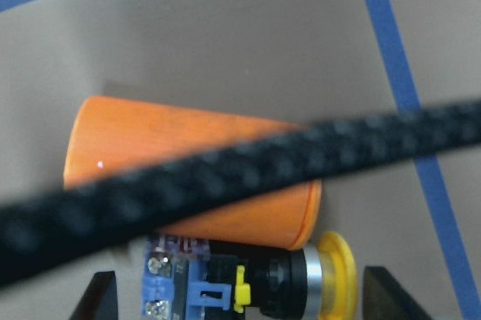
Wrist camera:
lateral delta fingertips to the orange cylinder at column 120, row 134 left: 3.9 cm
